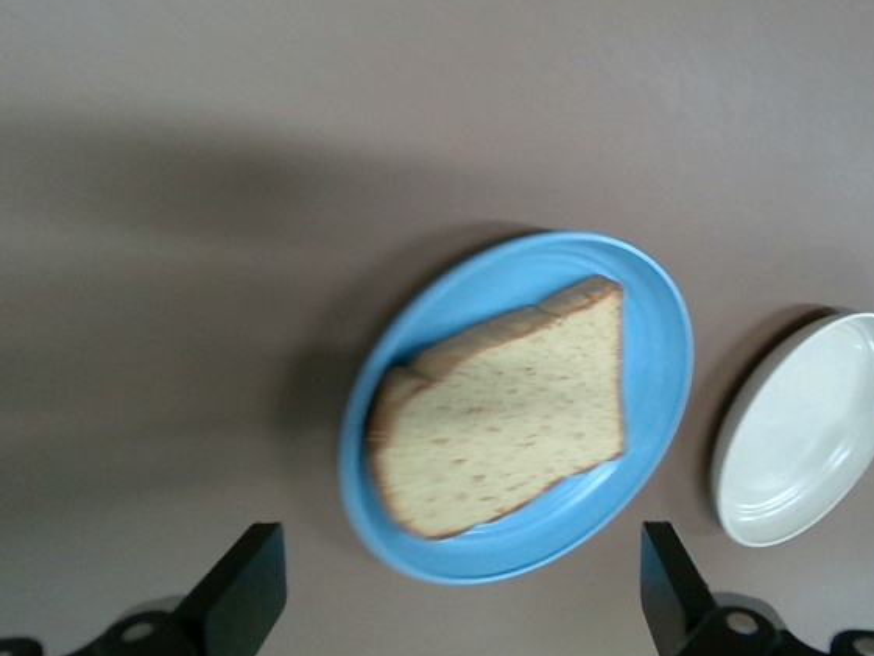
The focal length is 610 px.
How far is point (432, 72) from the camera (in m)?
0.240
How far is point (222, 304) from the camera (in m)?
0.235
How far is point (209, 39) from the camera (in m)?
0.202
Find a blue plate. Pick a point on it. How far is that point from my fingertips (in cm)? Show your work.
Where the fingertips would meet: pixel (465, 534), depth ≈ 16.4 cm
Blue plate: pixel (521, 271), depth ≈ 28.8 cm
Forward = object depth - fingertip depth = 28.8 - 16.4 = 12.4 cm
Right of the fingertips ≈ 1.9 cm
Down from the fingertips ≈ -7.8 cm
Distance = √(forward² + right² + down²) = √(12.4² + 1.9² + (-7.8)²) = 14.8 cm
